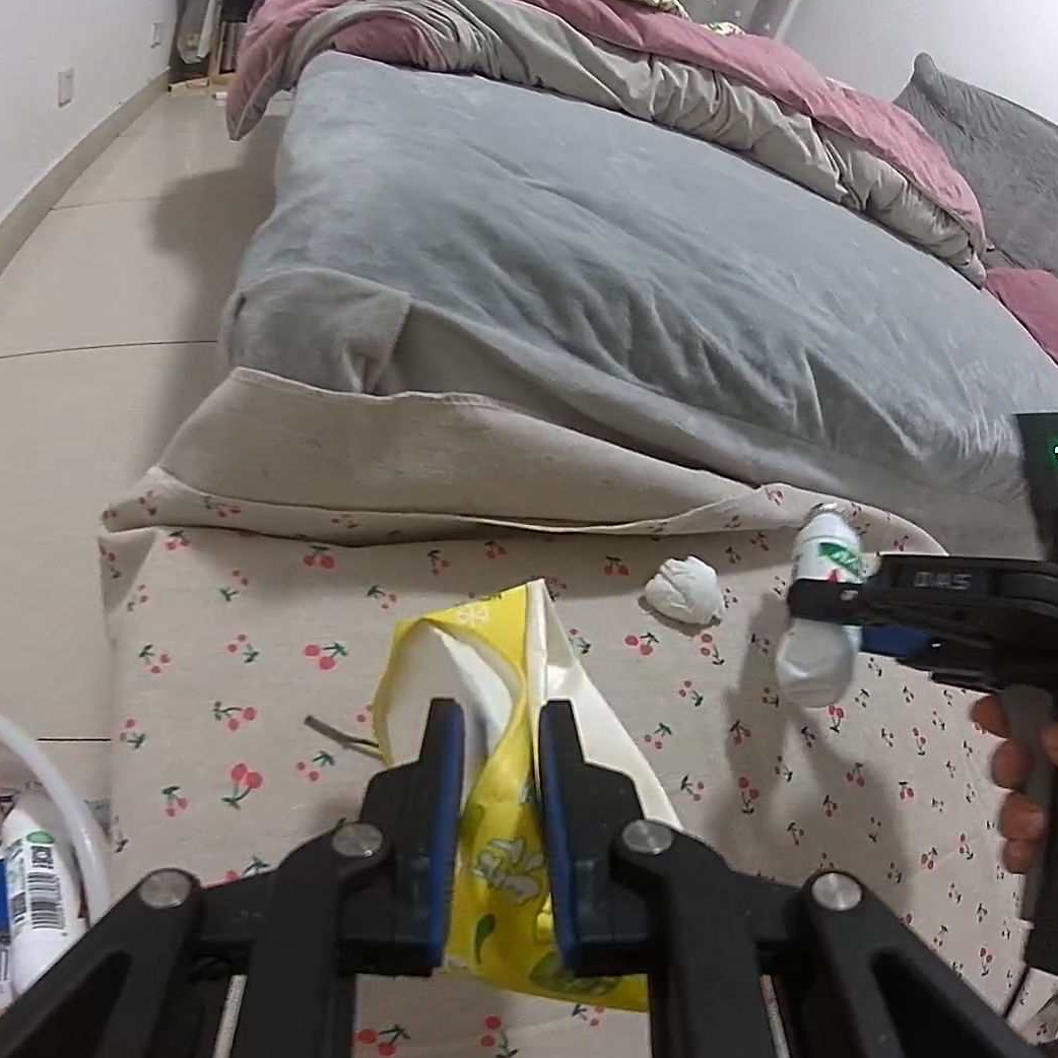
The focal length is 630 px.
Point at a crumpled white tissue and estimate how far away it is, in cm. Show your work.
Position in the image: (683, 592)
Edges: (669, 623), (707, 565)
Size in pixels = √((707 - 669)² + (623 - 565)²) = 69 px
Physical size ≈ 3.5 cm
Distance from the camera = focal length × physical size / size in pixels = 630 × 3.5 / 69 = 32.0 cm
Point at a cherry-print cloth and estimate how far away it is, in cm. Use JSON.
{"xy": [280, 698], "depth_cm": 23.4}
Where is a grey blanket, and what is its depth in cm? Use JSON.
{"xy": [625, 270], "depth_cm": 27.8}
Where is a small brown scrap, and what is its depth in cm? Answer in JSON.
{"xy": [336, 733], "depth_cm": 23.3}
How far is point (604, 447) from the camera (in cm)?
28.0
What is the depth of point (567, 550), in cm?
31.9
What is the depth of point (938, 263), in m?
1.006
